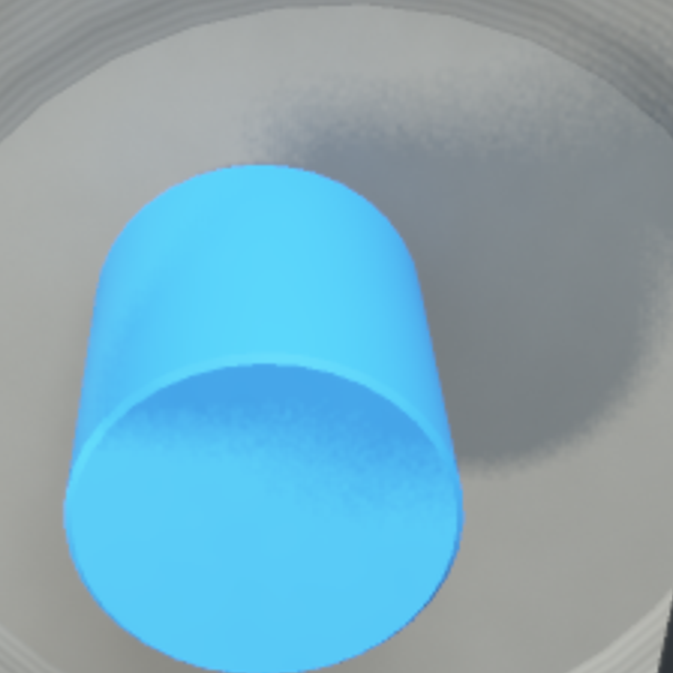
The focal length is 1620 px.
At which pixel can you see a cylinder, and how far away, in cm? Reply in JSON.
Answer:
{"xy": [262, 428], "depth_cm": 17.1}

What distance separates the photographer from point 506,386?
228 millimetres

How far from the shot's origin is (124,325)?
0.185 meters

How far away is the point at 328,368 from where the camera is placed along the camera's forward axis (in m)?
0.168

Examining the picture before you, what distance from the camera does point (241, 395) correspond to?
16.9 cm

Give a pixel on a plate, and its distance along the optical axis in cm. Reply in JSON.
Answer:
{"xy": [422, 7], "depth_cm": 20.1}
